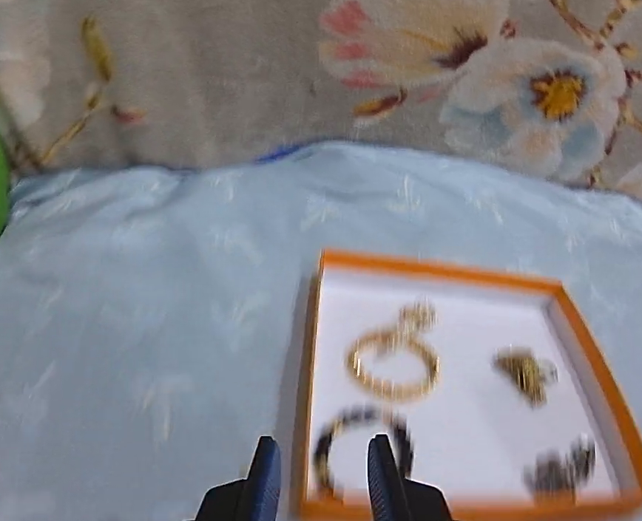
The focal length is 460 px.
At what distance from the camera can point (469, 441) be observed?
24.6 cm

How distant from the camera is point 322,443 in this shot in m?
0.236

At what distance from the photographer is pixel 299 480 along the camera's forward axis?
0.701 feet

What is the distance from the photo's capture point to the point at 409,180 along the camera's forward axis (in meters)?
0.445

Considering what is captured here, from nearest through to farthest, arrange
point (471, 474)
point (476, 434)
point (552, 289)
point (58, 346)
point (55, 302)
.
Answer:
point (471, 474), point (476, 434), point (58, 346), point (55, 302), point (552, 289)

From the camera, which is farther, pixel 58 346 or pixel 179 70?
pixel 179 70

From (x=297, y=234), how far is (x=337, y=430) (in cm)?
19.9

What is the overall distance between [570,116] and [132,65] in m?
0.469

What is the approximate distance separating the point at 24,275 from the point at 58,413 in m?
0.155

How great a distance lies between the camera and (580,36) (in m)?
0.380

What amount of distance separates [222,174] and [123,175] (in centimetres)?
10.6

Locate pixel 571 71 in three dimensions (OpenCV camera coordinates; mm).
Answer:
(265, -214, 409)

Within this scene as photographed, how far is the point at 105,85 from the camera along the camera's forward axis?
40.4 centimetres

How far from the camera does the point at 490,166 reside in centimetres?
48.6

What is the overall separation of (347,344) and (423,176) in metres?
0.226

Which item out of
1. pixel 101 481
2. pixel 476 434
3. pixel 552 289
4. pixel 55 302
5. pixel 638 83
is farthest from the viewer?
pixel 638 83

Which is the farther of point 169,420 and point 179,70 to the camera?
point 179,70

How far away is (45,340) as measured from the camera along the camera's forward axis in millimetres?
277

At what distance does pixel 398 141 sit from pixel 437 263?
191mm

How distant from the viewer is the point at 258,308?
0.325 meters

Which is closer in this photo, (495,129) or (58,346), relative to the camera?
(58,346)

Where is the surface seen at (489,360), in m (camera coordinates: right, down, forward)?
(0.122, 0.069, 0.306)

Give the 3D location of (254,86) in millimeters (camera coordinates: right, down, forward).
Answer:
(-66, -177, 435)
